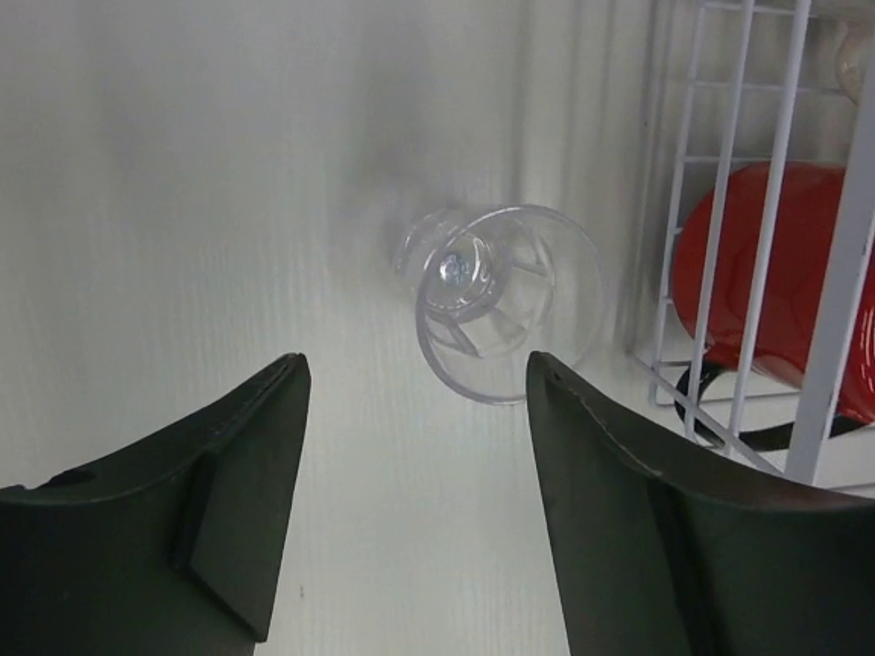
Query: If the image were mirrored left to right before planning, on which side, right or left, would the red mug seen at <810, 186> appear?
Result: Left
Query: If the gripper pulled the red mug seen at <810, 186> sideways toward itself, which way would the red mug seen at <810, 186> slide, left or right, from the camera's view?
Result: Left
